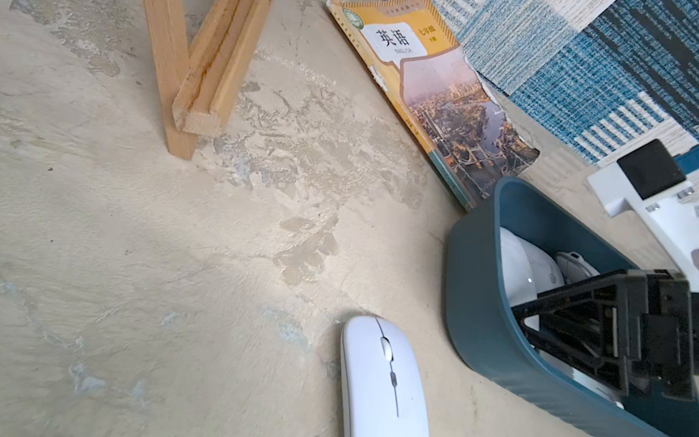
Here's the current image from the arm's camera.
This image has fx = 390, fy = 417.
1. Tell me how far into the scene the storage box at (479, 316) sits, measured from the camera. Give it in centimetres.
27.8 centimetres.
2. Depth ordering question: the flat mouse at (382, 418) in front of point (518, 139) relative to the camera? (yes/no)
Yes.
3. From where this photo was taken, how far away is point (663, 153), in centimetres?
26.7 centimetres.
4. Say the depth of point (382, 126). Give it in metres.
0.391 metres.
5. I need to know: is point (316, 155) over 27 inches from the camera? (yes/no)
No.
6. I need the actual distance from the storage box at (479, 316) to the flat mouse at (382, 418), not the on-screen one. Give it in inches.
4.1 inches.
